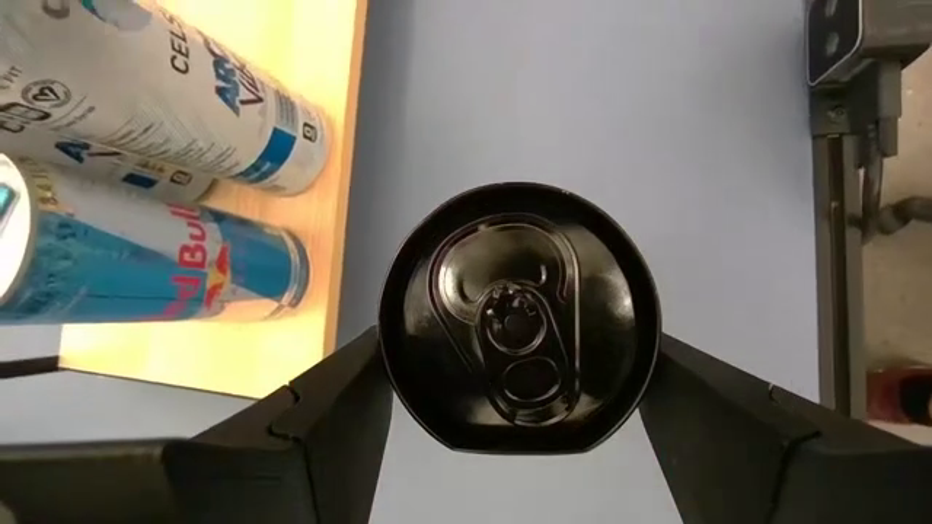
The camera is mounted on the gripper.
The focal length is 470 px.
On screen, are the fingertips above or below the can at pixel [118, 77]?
below
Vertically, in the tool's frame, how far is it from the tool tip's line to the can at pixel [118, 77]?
61 millimetres up
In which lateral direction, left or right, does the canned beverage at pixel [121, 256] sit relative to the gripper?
left
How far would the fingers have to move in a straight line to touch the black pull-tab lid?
approximately 25 millimetres
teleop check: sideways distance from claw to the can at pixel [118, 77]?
118 millimetres to the left
